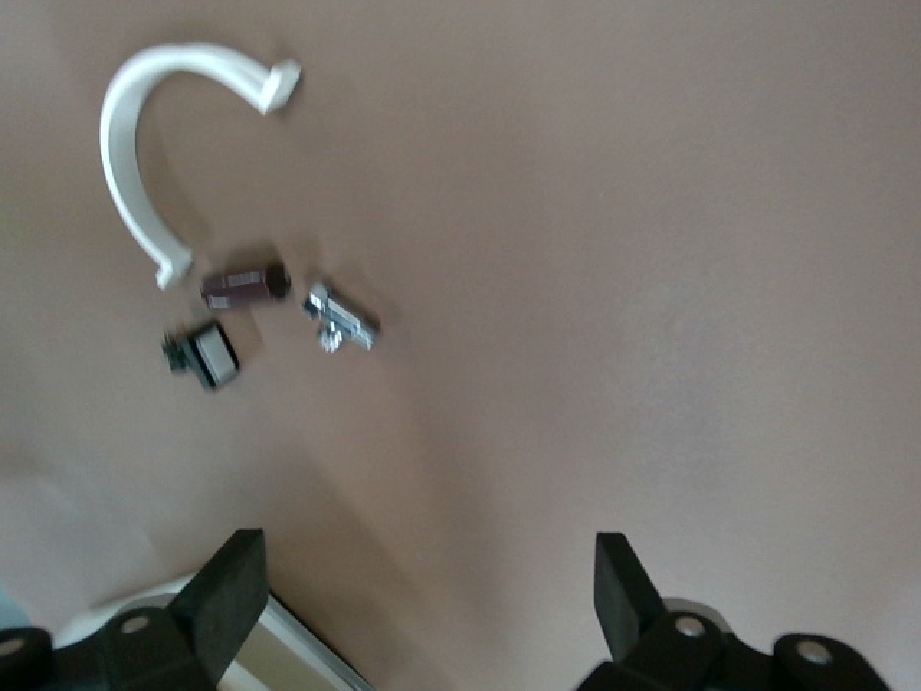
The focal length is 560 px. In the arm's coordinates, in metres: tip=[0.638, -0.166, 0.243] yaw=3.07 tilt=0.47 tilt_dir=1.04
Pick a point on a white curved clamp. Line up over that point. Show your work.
White curved clamp: pixel (264, 87)
Going straight down, the gripper lands at: (527, 268)
Error right in the picture ≈ -0.161 m
Error up in the picture ≈ 0.115 m
Picture right, in the arm's axes = (cos(yaw), sin(yaw)) = (cos(3.07), sin(3.07)) = (-0.997, 0.072)
Picture up, in the arm's axes = (-sin(yaw), cos(yaw)) = (-0.072, -0.997)
Move = error right * picture right + error up * picture up = -0.161 * (-0.997, 0.072) + 0.115 * (-0.072, -0.997) = (0.152, -0.126) m
Target = tip + move = (0.638, -0.166) + (0.152, -0.126) = (0.790, -0.292) m
Length of the move = sqrt(0.152^2 + (-0.126)^2) = 0.197 m
Lined up to begin with (within 0.02 m)? 0.197 >= 0.02, so no
